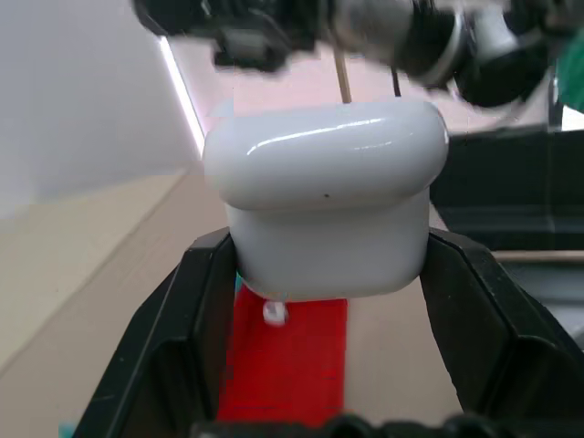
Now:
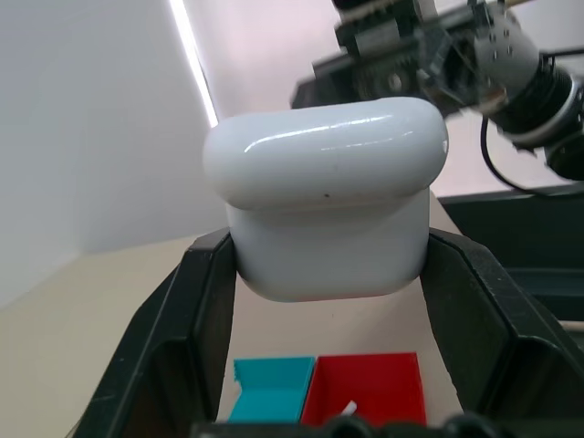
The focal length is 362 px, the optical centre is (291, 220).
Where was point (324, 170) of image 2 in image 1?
moved
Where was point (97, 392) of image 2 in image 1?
on the gripper
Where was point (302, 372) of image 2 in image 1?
hidden
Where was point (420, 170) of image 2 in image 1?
on the gripper
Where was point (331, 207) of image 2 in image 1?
on the gripper
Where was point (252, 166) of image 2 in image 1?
moved
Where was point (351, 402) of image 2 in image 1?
hidden
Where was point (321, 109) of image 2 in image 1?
on the gripper
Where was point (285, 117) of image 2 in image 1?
on the gripper
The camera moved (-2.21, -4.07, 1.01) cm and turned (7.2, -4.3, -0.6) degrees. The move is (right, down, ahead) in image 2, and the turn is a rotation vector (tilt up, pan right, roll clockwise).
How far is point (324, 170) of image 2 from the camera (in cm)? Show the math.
Same point in image 1: it moved, so can't triangulate
Depth ≈ 7.3 cm
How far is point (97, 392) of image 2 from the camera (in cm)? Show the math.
Same point in image 1: it moves with the camera, so can't triangulate
Depth ≈ 5.7 cm
